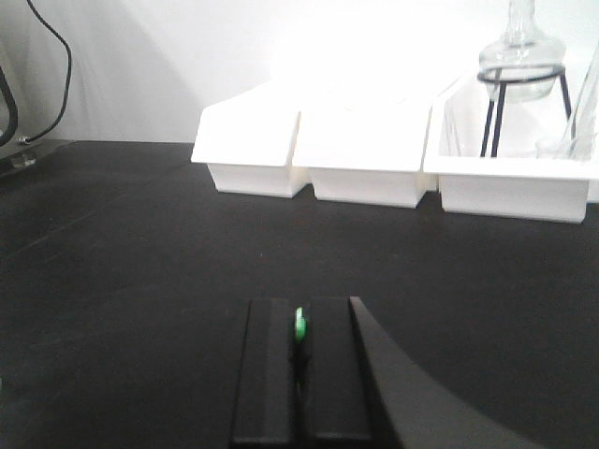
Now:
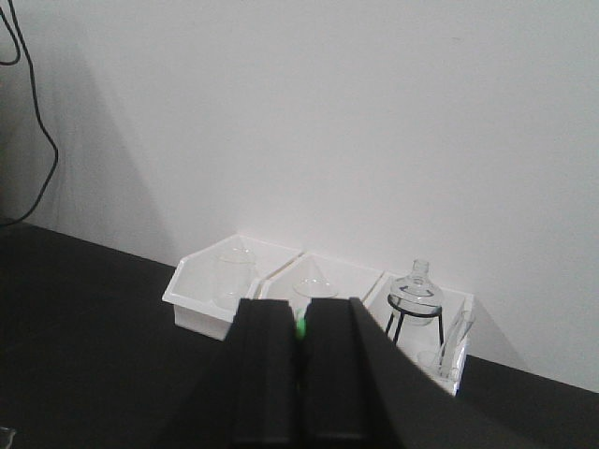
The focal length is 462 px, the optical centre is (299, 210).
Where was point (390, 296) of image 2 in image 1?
[482, 73]
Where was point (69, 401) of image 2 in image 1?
[88, 280]
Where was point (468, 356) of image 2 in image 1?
out of view
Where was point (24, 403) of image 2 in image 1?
[38, 290]
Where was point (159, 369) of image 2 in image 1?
[195, 234]
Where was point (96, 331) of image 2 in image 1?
[129, 212]
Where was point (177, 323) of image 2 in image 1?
[219, 188]
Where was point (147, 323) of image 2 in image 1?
[185, 195]
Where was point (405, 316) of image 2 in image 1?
[507, 90]
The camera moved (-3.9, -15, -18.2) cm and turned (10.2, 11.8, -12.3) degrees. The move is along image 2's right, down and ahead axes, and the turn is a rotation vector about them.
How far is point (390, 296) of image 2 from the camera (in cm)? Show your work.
Match in image 1: (482, 73)
Lens distortion: small
With the camera's turn undone = (482, 73) rotated by (-10.2, -11.8, 12.3) degrees = (390, 192)
Shift in y = 192 - 296 = -104 px
Pixels from centre = 192 - 210 = -18 px
Depth = (focal length * move down - pixels from centre * move ahead) / shift = (462 * (-15) - (-18) * (-18.2)) / (-104) = (-6930 - 327.6) / (-104) = -7257.6 / (-104) = 69.8 cm
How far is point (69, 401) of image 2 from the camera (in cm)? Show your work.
Match in image 1: (88, 280)
Lens distortion: small
With the camera's turn undone = (88, 280) rotated by (-10.2, -11.8, 12.3) degrees = (-74, 315)
Shift in x = -74 - 69 = -143 px
Pixels from centre = -74 - 299 = -373 px
Depth = (focal length * move right - pixels from centre * move ahead) / shift = (462 * (-3.9) - (-373) * (-18.2)) / (-143) = (-1801.8 - 6788.6) / (-143) = -8590.4 / (-143) = 60.1 cm
